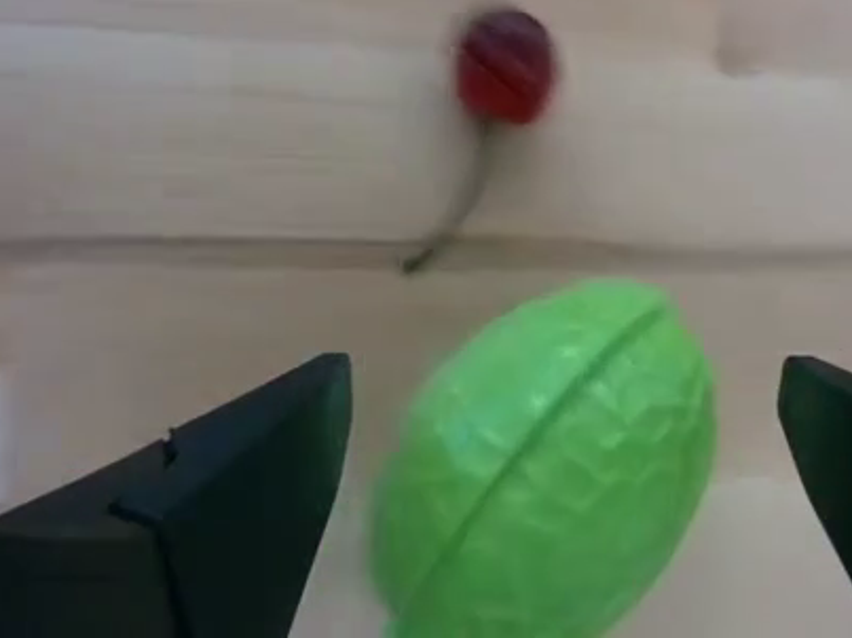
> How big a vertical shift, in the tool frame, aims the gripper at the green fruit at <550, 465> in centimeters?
Down 0.8cm.
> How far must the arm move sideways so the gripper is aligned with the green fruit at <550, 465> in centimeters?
Left 0.4cm.
